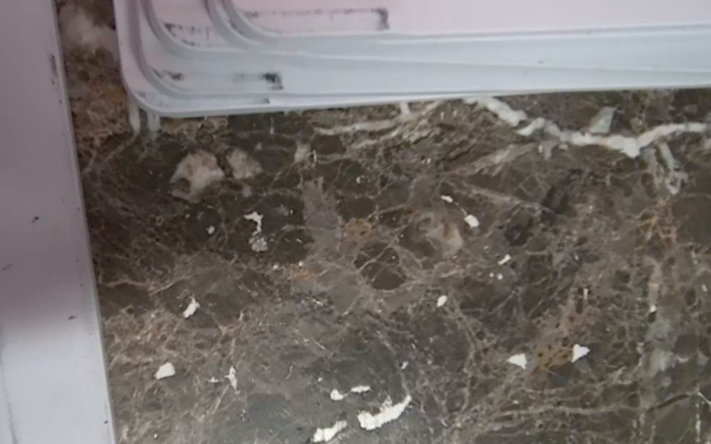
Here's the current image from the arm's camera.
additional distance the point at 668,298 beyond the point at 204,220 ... 7.8cm
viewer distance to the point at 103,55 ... 15.6cm
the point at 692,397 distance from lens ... 25.2cm
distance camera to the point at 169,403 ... 16.2cm
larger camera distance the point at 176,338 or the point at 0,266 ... the point at 176,338
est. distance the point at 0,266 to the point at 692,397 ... 27.3cm
